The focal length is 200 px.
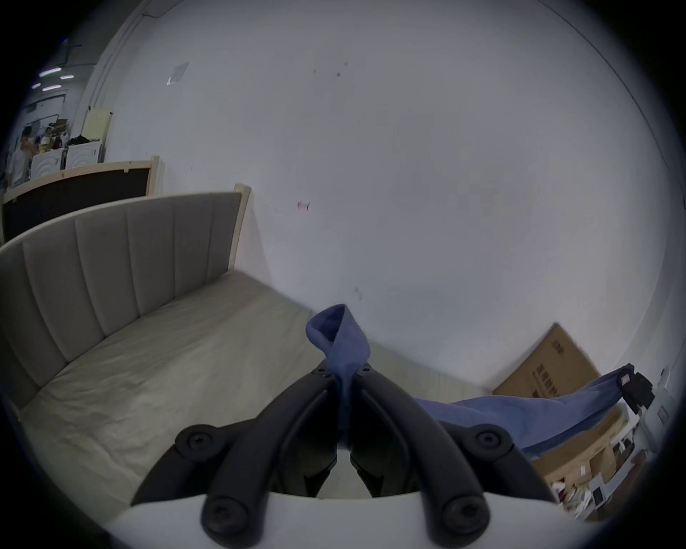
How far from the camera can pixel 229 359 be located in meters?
0.48

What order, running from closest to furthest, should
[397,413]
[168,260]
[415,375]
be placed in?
[397,413]
[168,260]
[415,375]

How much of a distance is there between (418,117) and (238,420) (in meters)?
0.99

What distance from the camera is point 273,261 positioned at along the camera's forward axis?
2.679ft

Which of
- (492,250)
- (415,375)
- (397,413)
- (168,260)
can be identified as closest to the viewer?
(397,413)

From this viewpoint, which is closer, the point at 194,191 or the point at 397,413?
the point at 397,413

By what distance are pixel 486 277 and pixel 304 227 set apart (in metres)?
0.70

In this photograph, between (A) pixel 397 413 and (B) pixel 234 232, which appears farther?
(B) pixel 234 232

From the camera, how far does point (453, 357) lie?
768mm

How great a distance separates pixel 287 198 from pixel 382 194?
35.0 cm

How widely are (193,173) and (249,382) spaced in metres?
1.00

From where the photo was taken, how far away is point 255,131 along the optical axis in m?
0.64

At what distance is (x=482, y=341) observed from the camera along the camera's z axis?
71.1 centimetres

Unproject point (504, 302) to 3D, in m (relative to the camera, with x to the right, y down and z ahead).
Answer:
(0.634, 0.106, 0.635)

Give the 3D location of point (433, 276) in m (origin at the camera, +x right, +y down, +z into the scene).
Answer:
(0.321, 0.005, 0.679)

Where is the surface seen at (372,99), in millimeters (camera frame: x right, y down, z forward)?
(99, -596, 517)

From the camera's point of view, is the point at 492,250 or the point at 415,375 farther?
the point at 415,375

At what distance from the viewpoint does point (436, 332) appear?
2.463ft

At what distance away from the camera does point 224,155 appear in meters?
0.70

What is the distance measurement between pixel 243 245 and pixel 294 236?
269 millimetres

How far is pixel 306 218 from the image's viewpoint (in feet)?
2.36

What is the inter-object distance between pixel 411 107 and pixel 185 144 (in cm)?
111.1

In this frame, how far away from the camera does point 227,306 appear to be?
64.1 centimetres
